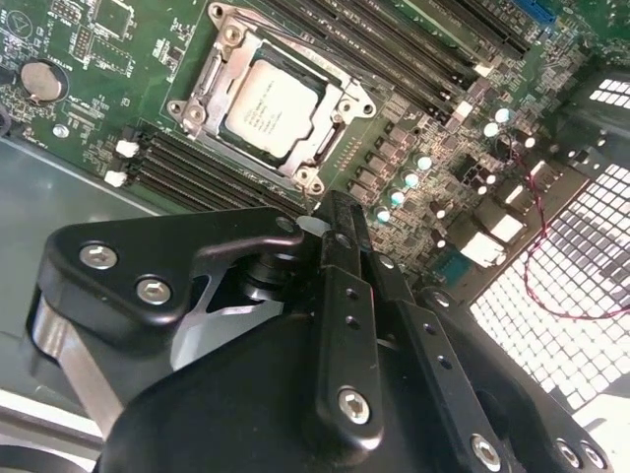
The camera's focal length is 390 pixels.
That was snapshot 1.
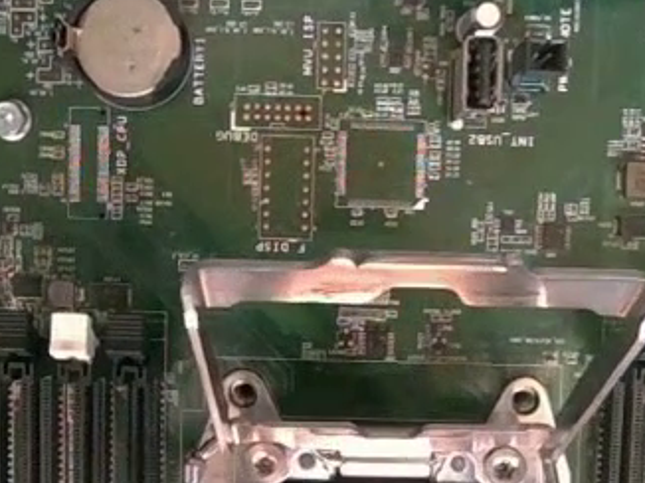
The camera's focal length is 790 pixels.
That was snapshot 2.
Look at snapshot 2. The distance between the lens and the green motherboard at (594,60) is 15.8 cm.
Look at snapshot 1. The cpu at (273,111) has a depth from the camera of 21.9 cm.
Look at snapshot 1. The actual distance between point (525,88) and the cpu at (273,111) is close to 14.6 cm.
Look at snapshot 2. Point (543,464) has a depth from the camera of 15.1 cm.
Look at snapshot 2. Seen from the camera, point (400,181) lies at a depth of 15.7 cm.
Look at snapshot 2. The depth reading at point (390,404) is 15.7 cm.
